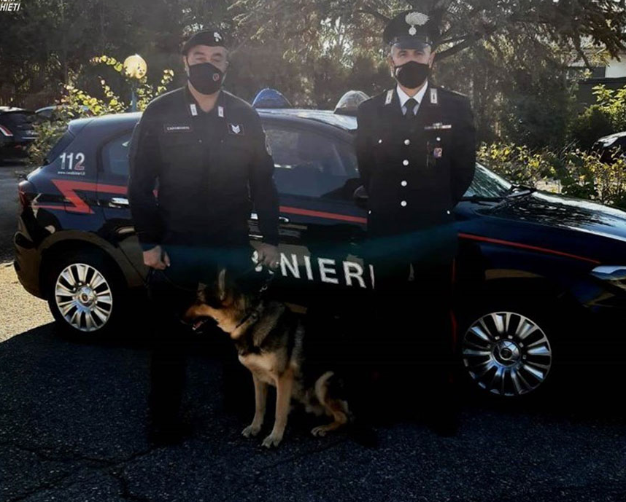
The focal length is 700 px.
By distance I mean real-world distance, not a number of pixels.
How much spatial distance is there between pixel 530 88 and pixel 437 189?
18735 millimetres

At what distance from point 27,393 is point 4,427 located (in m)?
0.43

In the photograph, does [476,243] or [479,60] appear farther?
[479,60]

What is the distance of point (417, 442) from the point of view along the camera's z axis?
337cm

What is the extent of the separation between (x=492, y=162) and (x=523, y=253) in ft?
15.3

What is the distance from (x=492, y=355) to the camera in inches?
146

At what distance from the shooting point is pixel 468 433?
11.4ft

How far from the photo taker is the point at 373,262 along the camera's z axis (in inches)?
145

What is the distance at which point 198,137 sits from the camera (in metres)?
3.19

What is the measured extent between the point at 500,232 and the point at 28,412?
105 inches

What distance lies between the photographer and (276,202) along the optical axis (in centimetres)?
346

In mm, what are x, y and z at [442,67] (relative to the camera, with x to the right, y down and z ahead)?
(3985, -5658, 21362)

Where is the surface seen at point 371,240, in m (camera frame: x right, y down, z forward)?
(0.30, -0.06, 3.62)

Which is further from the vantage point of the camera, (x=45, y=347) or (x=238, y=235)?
(x=45, y=347)

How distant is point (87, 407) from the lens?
376 cm

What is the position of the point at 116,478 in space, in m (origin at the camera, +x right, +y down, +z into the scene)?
(-0.85, 0.98, 3.03)

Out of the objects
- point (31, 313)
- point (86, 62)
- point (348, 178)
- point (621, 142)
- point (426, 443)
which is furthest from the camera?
point (86, 62)

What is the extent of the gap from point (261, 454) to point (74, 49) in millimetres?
30847

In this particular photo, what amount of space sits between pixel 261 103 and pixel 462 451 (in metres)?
2.88

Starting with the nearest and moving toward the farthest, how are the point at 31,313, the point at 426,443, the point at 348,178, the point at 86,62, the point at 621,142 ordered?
the point at 426,443
the point at 348,178
the point at 31,313
the point at 621,142
the point at 86,62

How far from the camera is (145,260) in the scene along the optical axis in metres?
3.19

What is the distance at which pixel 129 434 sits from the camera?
11.3 feet

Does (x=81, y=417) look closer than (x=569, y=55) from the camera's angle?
Yes
